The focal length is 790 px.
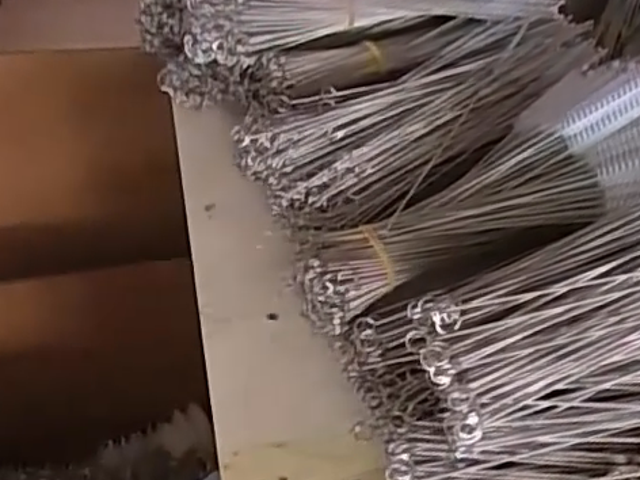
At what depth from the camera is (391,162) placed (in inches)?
16.83

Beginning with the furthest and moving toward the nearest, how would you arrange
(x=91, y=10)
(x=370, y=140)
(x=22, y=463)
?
(x=91, y=10) > (x=22, y=463) > (x=370, y=140)

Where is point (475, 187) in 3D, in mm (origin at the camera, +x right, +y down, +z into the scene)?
(78, -26, 399)

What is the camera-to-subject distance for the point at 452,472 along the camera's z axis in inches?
13.05

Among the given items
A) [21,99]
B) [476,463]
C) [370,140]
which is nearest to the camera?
[476,463]

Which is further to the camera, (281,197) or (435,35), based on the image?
(435,35)

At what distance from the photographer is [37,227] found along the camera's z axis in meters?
0.843

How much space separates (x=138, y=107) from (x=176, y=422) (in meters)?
0.422

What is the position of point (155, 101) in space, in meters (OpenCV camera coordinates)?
(-0.148, -0.124, 0.703)

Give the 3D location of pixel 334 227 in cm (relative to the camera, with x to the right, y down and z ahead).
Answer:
(0.7, -0.7, 40.6)

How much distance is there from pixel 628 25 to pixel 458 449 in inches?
12.59

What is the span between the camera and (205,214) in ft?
1.496

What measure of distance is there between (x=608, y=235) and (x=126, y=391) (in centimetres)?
68.6

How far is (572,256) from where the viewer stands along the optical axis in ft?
1.128

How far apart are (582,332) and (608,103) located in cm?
12.0

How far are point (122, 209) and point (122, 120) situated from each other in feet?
0.419

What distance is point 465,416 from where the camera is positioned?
0.327m

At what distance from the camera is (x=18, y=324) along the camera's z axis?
767mm

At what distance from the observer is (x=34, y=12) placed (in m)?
1.071

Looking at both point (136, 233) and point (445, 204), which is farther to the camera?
point (136, 233)

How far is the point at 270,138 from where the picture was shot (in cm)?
39.4

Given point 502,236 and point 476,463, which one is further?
point 502,236

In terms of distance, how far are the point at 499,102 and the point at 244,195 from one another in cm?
15.7
